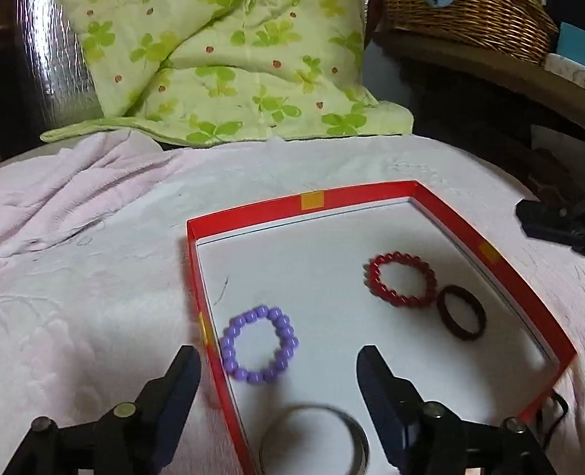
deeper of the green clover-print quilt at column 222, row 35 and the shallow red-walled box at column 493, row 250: The green clover-print quilt
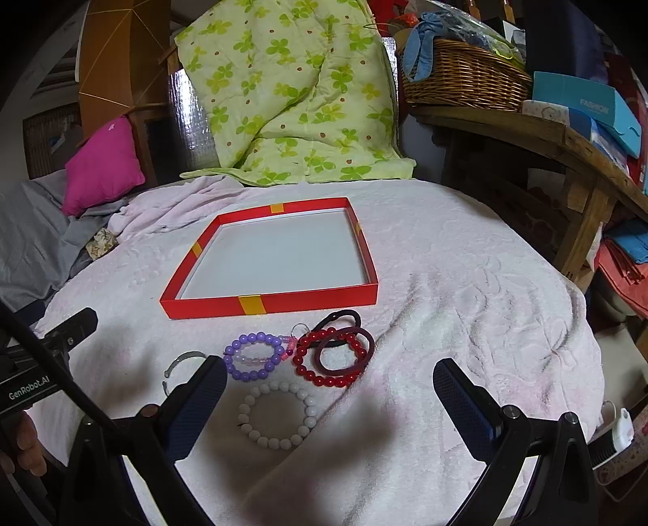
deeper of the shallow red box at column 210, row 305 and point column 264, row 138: Point column 264, row 138
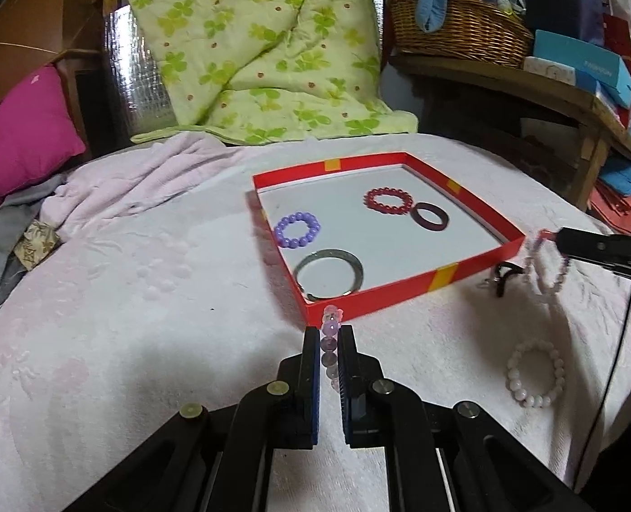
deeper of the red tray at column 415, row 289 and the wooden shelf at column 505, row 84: The wooden shelf
